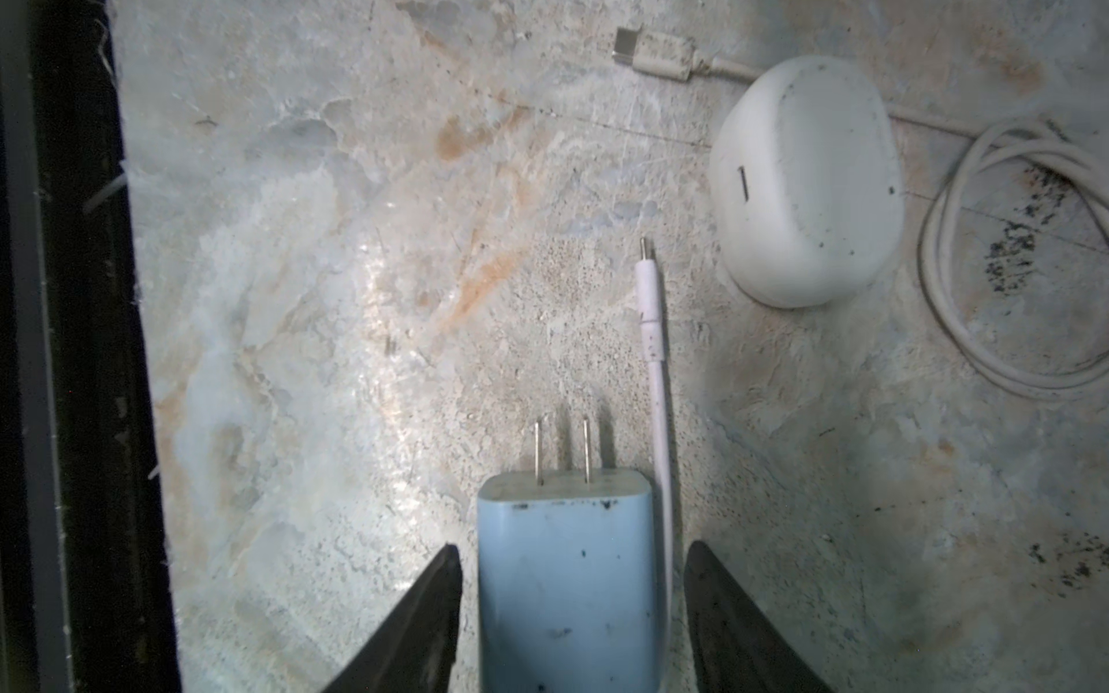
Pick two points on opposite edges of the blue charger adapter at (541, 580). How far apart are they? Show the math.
Physical size ~ 4.3 cm
Opposite edges: (478, 582), (660, 579)
Apparent size = sqrt((660 - 478)**2 + (582 - 579)**2) = 182 px
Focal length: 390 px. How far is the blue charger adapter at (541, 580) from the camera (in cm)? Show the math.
Depth = focal length * physical size / apparent size = 390 * 4.3 / 182 = 9.2 cm
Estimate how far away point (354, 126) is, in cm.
12.4
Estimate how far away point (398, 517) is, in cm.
11.2
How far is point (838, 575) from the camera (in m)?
0.12
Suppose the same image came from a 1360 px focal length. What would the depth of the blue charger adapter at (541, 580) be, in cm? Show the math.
Depth = focal length * physical size / apparent size = 1360 * 4.3 / 182 = 32.1 cm
